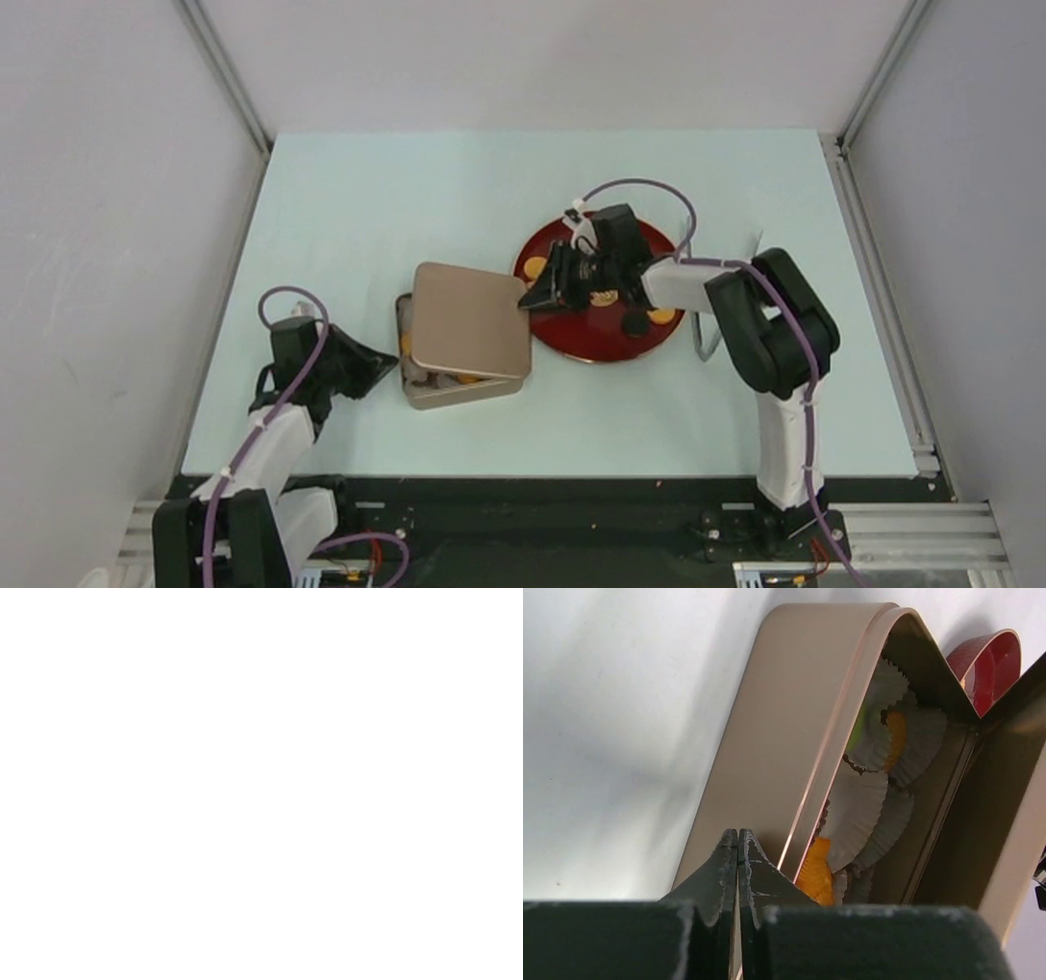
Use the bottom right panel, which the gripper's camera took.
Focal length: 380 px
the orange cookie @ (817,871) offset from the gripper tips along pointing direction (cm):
2.8
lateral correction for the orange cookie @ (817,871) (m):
right 0.049
